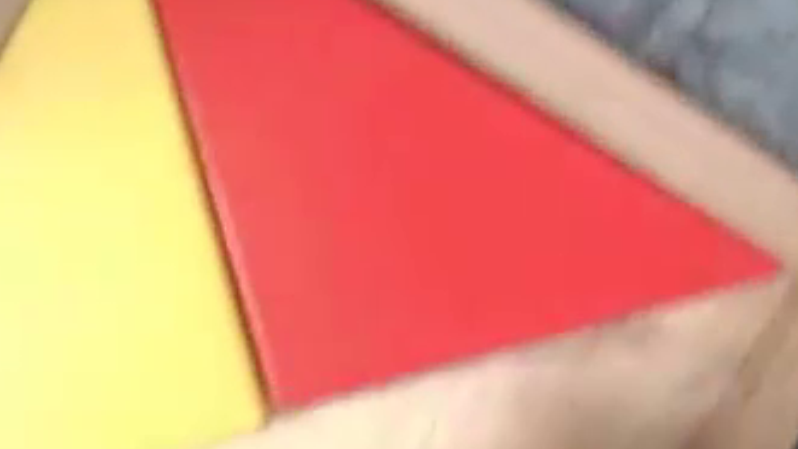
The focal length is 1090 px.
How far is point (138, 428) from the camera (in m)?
0.143
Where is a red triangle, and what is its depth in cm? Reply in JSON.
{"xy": [415, 223], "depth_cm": 14.4}
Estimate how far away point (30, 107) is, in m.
0.138
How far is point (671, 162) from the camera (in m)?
0.146
